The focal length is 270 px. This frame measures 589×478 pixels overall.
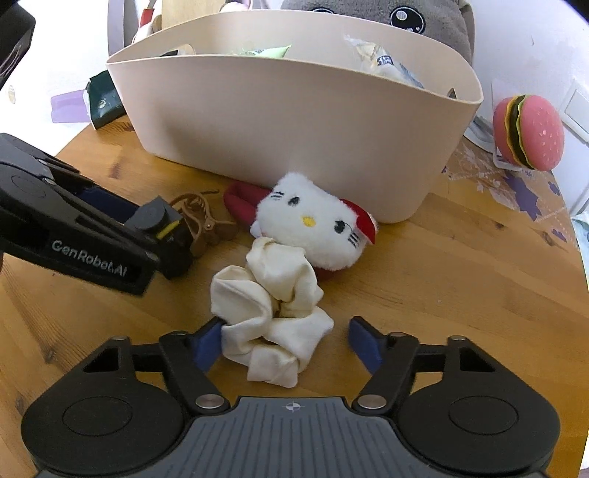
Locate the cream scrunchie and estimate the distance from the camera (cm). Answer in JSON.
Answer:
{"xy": [274, 313], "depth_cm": 12.5}

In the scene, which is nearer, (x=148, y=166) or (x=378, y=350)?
(x=378, y=350)

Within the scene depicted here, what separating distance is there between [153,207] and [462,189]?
274 mm

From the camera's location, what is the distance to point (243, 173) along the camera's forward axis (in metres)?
0.203

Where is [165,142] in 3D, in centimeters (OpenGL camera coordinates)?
(-11.2, 10.2, -20.9)

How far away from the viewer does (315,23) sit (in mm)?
226

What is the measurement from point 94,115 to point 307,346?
16.00 inches

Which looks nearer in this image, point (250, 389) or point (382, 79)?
point (382, 79)

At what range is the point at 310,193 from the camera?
6.25 inches

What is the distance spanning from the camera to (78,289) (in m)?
0.169

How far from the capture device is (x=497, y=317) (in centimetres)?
16.6

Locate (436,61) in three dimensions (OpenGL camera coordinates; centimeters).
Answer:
(14.6, 20.0, -19.8)

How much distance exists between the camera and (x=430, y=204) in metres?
0.220

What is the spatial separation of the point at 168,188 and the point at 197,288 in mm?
107

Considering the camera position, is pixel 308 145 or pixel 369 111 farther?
pixel 308 145

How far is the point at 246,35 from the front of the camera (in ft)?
0.850

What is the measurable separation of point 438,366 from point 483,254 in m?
0.166

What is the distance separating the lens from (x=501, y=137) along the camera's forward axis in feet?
0.740
